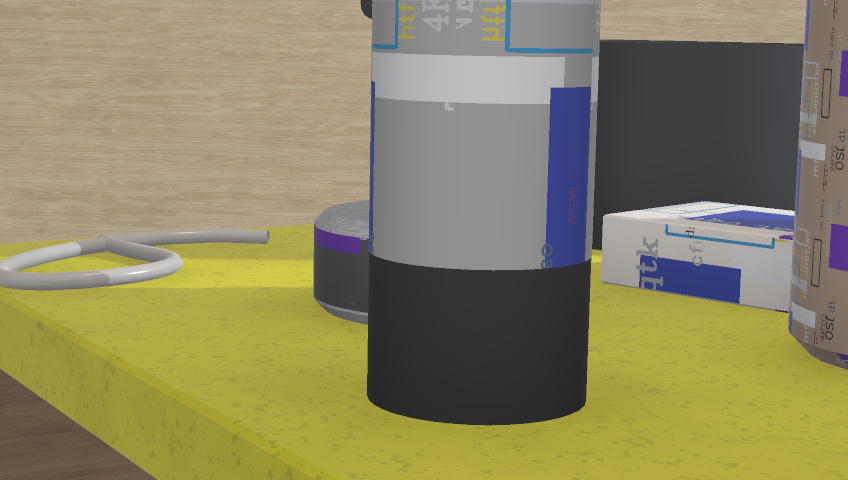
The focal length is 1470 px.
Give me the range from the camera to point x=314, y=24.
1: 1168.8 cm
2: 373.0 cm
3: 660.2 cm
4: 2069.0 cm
2: 373.0 cm

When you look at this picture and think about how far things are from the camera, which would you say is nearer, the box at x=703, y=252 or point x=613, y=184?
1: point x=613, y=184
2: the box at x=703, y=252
2: the box at x=703, y=252

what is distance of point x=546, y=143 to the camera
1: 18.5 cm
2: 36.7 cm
2: 36.7 cm

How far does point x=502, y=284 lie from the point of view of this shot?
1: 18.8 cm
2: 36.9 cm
2: 36.9 cm

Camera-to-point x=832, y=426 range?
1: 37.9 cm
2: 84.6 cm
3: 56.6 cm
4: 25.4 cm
1: 37.9 cm

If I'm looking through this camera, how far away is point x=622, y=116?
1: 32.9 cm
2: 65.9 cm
2: 65.9 cm

